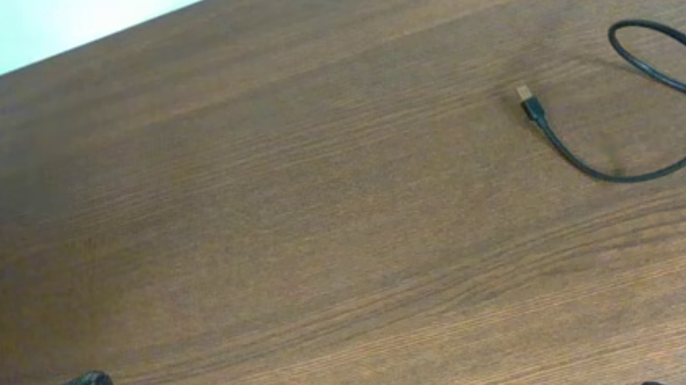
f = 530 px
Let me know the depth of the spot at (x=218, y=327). 0.461 m
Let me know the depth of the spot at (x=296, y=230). 0.478 m
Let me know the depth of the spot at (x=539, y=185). 0.433 m
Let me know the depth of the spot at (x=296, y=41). 0.570 m
